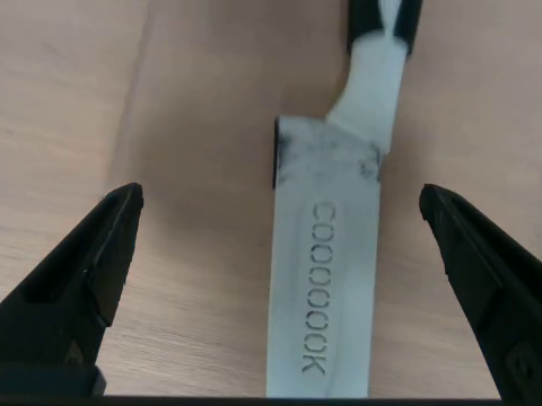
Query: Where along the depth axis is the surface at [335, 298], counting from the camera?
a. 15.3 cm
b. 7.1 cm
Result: a.
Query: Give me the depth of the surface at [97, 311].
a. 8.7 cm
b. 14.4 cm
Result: a.
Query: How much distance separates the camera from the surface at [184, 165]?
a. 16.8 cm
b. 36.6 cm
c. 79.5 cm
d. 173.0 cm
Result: a.
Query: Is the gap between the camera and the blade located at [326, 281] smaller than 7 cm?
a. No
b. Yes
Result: a.
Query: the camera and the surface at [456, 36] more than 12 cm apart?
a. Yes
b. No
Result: a.
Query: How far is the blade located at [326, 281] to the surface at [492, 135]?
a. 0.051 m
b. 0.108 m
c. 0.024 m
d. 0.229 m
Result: b.
